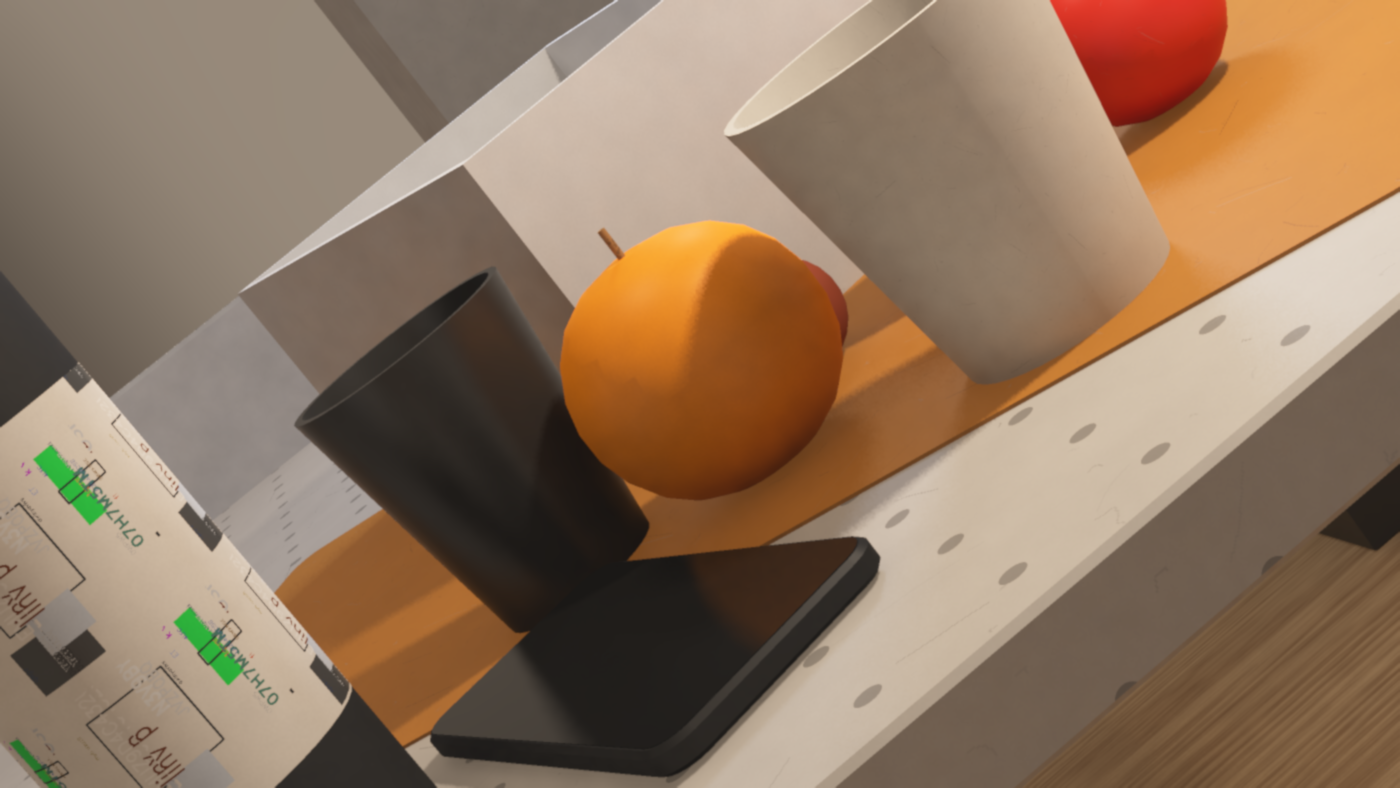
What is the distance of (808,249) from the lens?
2.549 feet

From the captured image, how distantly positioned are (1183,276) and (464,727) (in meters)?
0.226

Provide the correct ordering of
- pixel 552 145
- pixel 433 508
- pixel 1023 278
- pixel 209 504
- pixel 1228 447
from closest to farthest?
pixel 1228 447, pixel 1023 278, pixel 433 508, pixel 552 145, pixel 209 504

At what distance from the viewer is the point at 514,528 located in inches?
25.72

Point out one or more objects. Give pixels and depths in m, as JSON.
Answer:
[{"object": "phone", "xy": [655, 658], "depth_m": 0.540}]

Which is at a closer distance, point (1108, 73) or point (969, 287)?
point (969, 287)

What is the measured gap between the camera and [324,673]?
569 mm

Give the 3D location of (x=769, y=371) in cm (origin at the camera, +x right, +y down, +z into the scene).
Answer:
(1.9, -0.6, 60.7)

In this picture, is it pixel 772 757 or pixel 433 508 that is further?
pixel 433 508

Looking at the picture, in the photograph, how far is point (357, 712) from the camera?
572 millimetres

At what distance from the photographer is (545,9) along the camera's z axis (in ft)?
11.845

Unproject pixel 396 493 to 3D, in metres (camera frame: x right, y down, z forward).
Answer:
(-0.090, 0.030, 0.654)

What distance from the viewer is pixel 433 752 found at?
634 millimetres

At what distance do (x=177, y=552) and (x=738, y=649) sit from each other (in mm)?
146

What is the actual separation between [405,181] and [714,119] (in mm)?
297

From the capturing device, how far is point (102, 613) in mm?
531

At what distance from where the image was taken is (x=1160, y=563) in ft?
1.465

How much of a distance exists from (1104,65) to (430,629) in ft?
0.972
